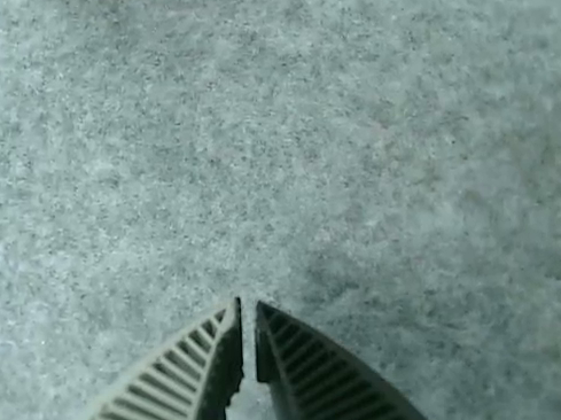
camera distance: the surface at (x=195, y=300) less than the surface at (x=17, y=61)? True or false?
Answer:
true
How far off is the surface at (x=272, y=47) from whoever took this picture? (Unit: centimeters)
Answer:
The depth is 18.8 cm.
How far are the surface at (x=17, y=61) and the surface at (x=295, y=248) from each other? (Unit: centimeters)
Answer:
Around 12.6 cm.
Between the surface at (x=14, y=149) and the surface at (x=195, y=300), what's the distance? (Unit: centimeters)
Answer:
I'd say 8.7 cm.
